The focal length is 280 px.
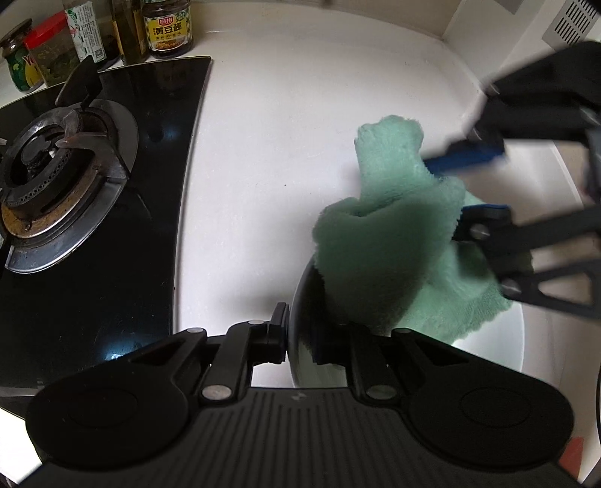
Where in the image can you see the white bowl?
[503,338]

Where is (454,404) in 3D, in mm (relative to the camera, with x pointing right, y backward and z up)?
(35, -51, -36)

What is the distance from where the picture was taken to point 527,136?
0.136 m

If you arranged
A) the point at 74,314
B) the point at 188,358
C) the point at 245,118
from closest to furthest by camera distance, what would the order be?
1. the point at 188,358
2. the point at 74,314
3. the point at 245,118

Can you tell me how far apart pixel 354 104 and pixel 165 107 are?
0.730 feet

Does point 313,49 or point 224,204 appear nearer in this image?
point 224,204

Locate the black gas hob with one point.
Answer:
(94, 233)

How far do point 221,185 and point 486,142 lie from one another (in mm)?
222

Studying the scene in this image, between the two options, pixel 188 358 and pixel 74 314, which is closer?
pixel 188 358

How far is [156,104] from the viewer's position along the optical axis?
25.1cm

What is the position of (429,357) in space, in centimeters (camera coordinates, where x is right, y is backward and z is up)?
(4.0, -8.0, -3.5)

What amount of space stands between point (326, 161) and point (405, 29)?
453 millimetres

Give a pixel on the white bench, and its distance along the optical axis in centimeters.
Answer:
(271, 150), 26.1 centimeters

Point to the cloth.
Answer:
[391, 248]

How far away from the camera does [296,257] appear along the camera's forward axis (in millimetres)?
231

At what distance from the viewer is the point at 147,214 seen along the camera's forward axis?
0.213m

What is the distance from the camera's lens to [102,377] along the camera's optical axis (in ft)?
0.182

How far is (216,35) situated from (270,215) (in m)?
0.318

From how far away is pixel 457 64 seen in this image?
413 mm

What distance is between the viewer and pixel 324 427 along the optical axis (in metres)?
0.050

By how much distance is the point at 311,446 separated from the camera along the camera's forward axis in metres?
0.045
